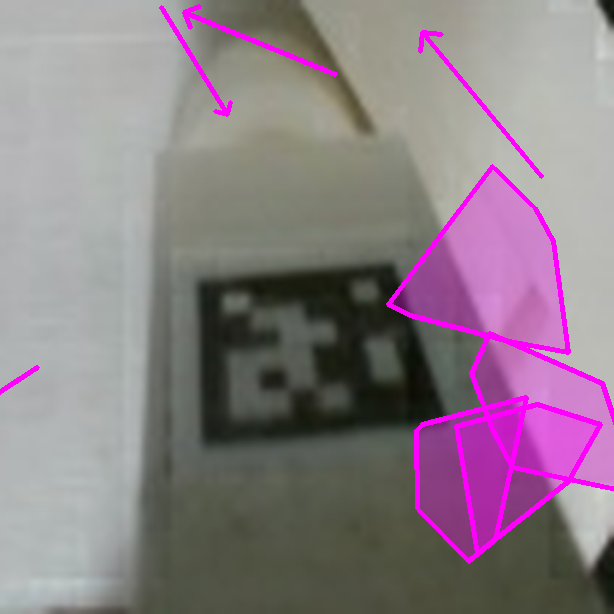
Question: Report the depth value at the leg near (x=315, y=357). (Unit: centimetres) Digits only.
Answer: 8.2

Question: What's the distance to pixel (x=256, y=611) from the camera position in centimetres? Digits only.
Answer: 6.4

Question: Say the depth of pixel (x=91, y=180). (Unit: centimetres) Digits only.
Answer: 14.8

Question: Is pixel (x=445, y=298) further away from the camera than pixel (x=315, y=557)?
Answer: Yes

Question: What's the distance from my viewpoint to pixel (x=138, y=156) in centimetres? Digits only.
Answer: 14.8

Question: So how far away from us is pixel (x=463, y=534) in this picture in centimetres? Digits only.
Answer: 6.9

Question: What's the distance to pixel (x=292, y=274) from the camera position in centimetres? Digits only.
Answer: 9.0

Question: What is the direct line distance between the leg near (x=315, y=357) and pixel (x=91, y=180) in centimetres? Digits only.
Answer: 7.7

